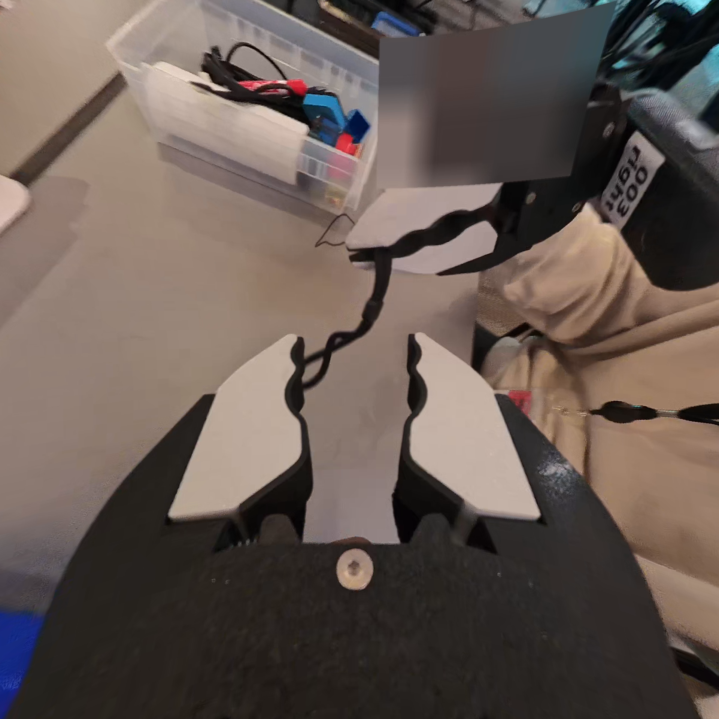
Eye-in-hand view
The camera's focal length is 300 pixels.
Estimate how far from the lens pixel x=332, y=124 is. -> 17.2 inches
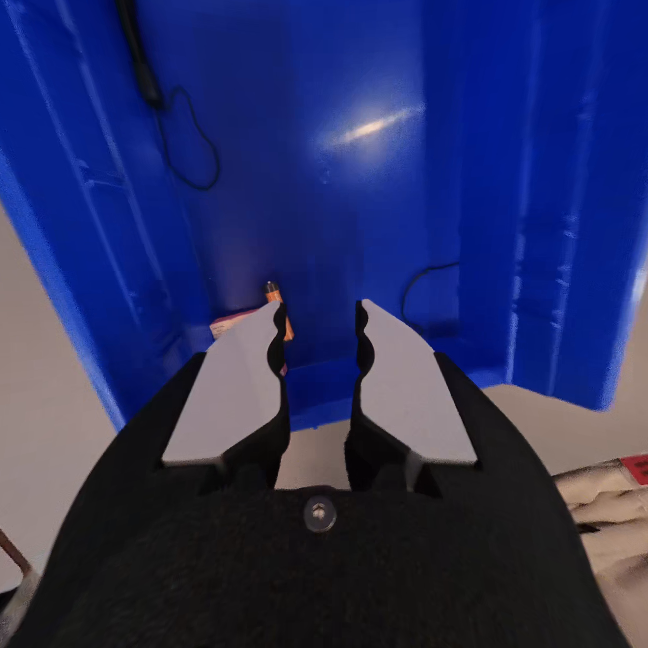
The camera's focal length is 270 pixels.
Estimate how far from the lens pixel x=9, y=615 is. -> 19.0 inches
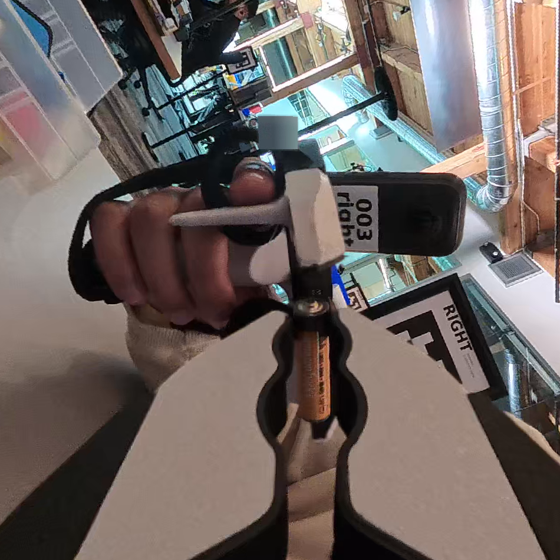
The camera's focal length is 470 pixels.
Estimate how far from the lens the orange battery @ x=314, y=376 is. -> 5.4 inches
